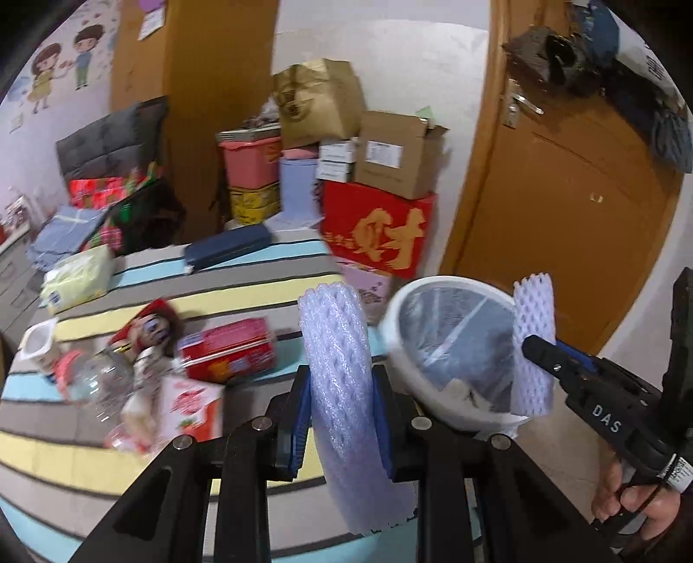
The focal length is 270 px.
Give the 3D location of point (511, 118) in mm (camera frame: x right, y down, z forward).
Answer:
(540, -595, 572)

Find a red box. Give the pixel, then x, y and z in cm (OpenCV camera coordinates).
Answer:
(229, 351), at (-9.3, 3.9, 20.1)

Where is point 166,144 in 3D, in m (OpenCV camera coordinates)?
(-0.626, -0.559, 0.658)

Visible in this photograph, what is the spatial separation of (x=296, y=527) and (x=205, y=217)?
3.815ft

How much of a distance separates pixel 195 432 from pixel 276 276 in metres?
0.241

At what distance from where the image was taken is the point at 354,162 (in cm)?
82.5

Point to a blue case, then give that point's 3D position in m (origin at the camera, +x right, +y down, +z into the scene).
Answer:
(225, 249), at (-0.177, -0.081, 0.368)

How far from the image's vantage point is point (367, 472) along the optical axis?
0.339ft

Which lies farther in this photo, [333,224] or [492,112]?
[333,224]

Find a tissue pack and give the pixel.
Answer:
[78, 277]

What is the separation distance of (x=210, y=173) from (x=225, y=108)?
0.292m

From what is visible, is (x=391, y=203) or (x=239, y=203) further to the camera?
(x=239, y=203)

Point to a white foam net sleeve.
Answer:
(341,346)

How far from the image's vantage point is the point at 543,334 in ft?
0.519

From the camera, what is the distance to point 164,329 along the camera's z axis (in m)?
0.222

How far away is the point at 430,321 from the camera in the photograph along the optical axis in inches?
16.37

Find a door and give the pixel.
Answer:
[563,195]

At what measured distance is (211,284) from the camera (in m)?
0.333

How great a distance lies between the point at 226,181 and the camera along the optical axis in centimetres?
97.9

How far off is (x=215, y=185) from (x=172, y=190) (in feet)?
0.997

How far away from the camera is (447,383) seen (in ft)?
1.194

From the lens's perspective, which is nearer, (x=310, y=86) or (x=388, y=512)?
(x=388, y=512)

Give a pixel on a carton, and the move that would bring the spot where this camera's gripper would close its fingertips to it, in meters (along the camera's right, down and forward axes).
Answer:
(190, 402), offset (-0.114, 0.040, 0.034)
